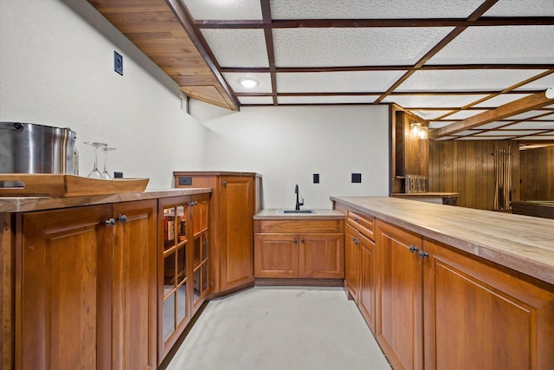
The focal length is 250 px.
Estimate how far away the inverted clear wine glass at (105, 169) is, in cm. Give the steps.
Endpoints: (108, 146), (104, 179)
Actual size: about 15.5 cm
Size in the image = sqrt((108 - 104)^2 + (179 - 146)^2) = 33 px
Depth = focal length * actual size / size in the image = 250 * 15.5 / 33 = 117.4 cm
